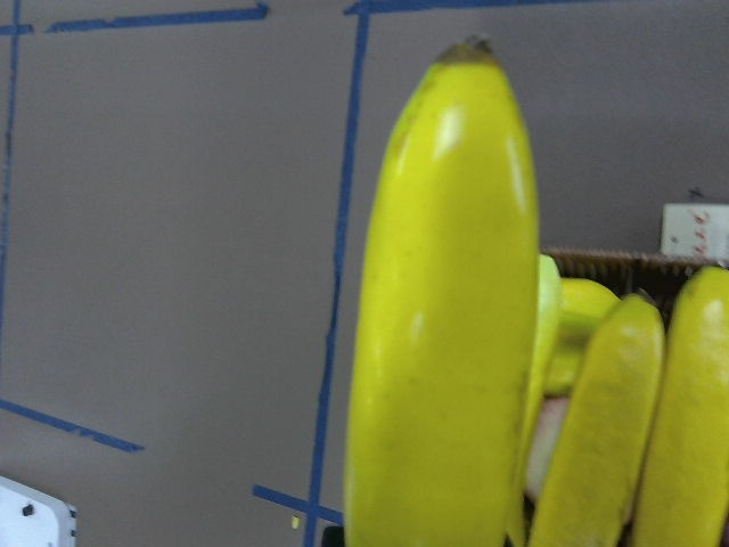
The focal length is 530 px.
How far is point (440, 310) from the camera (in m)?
0.103
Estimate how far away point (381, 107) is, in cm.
40.0
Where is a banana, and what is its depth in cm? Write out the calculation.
Location: (449, 291)
Opposite edges: (362, 288), (535, 305)
Apparent size = sqrt((535 - 362)**2 + (305 - 288)**2) = 174 px
Physical size ~ 3.6 cm
Depth = focal length * physical size / apparent size = 530 * 3.6 / 174 = 11.0 cm
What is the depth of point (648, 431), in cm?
24.5
